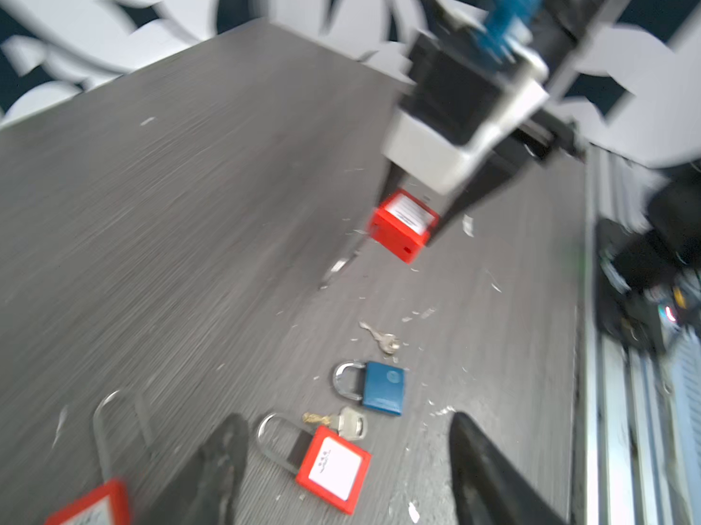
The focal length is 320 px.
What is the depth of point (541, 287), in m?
0.390
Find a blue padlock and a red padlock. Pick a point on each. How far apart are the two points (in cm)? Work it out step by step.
Blue padlock: pixel (385, 377), depth ≈ 28.2 cm
Red padlock: pixel (330, 472), depth ≈ 23.1 cm
Offset across the image ≈ 6.5 cm
Depth offset = 28.2 - 23.1 = 5.1 cm
Distance = √(offset across the image² + depth offset²) = √(6.5² + 5.1²) = 8.3 cm
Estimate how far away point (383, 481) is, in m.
0.250
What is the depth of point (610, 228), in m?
0.464
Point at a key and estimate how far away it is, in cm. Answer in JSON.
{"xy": [388, 342], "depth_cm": 31.7}
